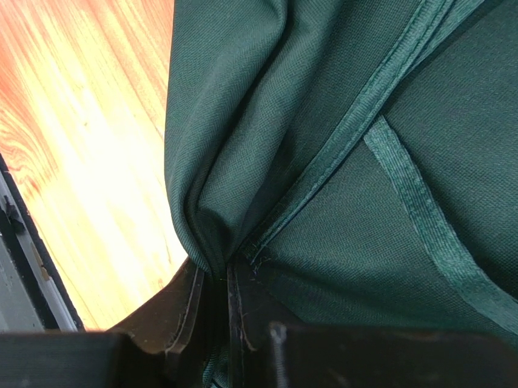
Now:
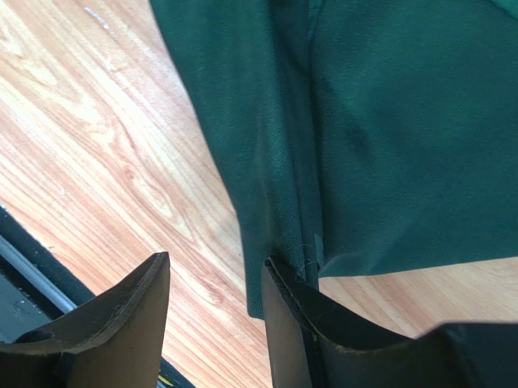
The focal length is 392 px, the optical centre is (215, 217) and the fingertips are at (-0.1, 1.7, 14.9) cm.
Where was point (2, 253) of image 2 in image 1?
[51, 302]
